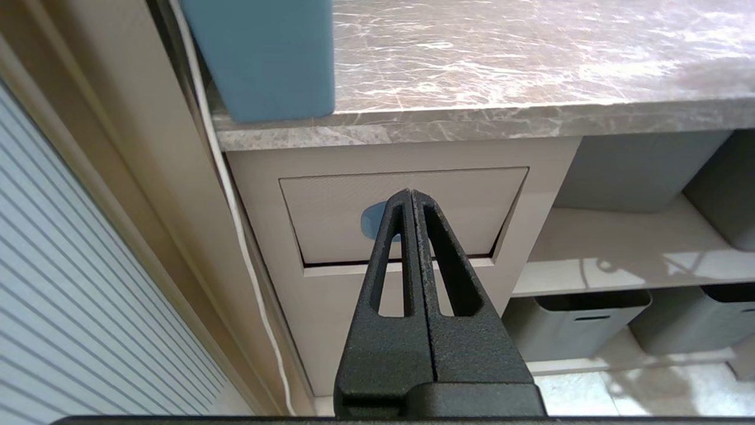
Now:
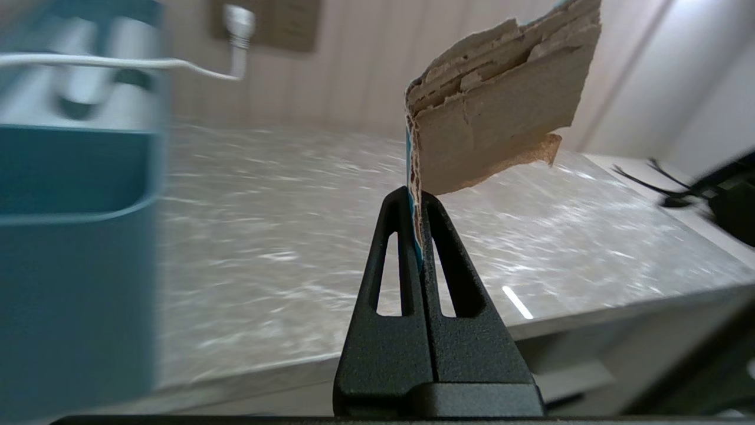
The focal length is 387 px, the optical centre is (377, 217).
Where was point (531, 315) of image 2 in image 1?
[741, 91]
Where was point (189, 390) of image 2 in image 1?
[360, 122]
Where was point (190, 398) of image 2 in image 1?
[361, 132]
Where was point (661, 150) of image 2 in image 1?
out of view
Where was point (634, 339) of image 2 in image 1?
out of view
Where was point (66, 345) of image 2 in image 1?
[271, 23]
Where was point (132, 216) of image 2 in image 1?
out of view
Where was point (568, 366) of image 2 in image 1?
out of view
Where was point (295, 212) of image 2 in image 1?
[449, 18]
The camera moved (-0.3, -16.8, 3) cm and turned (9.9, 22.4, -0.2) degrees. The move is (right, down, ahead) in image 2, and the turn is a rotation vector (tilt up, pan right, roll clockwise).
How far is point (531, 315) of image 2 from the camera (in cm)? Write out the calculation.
Same point in image 1: (741, 91)
Lens distortion: small
Corrected for the turn = (741, 91) rotated by (-9.9, -22.4, 0.2) degrees = (518, 182)
Parallax in y = 182 - 315 = -133 px
Pixels from centre = 182 - 217 = -35 px
Depth = (focal length * move down - pixels from centre * move ahead) / parallax = (387 * (-16.8) - (-35) * 3) / (-133) = (-6501.6 - (-105)) / (-133) = -6396.6 / (-133) = 48.1 cm
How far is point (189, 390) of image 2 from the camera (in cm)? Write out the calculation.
Same point in image 1: (360, 122)
Lens distortion: small
Corrected for the turn = (360, 122) rotated by (-9.9, -22.4, 0.2) degrees = (200, 185)
Parallax in y = 185 - 390 = -205 px
Pixels from centre = 185 - 217 = -32 px
Depth = (focal length * move down - pixels from centre * move ahead) / parallax = (387 * (-16.8) - (-32) * 3) / (-205) = (-6501.6 - (-96)) / (-205) = -6405.6 / (-205) = 31.2 cm
